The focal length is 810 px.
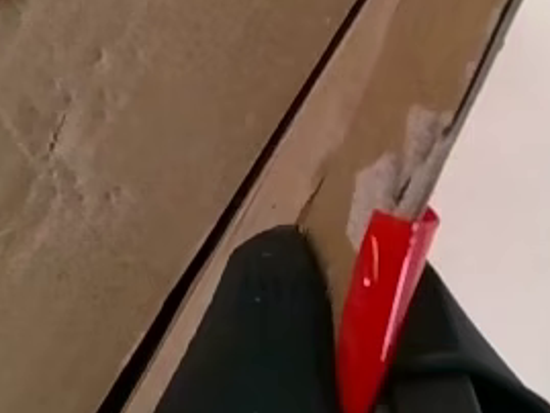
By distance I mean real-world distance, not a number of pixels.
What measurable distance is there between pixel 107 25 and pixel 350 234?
48mm

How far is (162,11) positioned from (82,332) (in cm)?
4.5

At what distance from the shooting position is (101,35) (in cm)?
10.4

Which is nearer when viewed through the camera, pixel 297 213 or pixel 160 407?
pixel 160 407

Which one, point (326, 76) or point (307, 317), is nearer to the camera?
point (307, 317)

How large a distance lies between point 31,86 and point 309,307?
5.4 centimetres

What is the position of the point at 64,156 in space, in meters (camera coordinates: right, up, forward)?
(-0.028, 0.007, 0.106)

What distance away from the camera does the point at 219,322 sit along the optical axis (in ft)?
0.227

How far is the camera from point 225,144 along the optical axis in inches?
4.33

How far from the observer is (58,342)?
0.110 meters

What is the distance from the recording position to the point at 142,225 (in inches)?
4.33

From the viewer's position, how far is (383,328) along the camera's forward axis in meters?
0.063

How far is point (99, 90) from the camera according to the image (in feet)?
0.345

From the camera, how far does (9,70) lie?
4.00 inches

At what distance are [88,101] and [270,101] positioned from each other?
2.4 centimetres

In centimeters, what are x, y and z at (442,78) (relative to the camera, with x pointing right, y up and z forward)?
(1.5, 1.2, 7.2)

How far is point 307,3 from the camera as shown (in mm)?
109

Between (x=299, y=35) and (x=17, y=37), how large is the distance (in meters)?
0.037

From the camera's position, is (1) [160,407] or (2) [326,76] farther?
(2) [326,76]

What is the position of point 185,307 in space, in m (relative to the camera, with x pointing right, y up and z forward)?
(-0.013, -0.014, 0.113)
